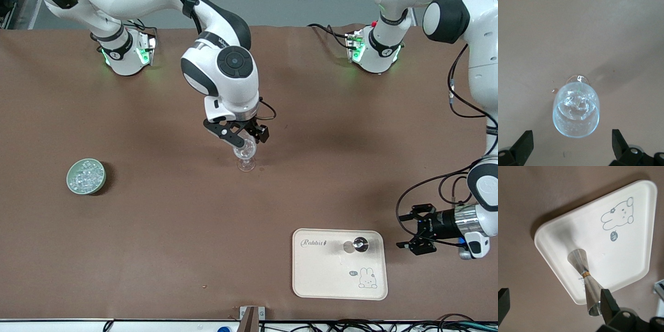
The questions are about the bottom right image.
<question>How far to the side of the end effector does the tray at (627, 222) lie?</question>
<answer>Right: 5.1 in</answer>
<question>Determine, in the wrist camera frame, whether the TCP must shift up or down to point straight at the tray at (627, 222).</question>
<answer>Up</answer>
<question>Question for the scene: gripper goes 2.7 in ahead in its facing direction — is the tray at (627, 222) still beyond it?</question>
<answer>Yes</answer>
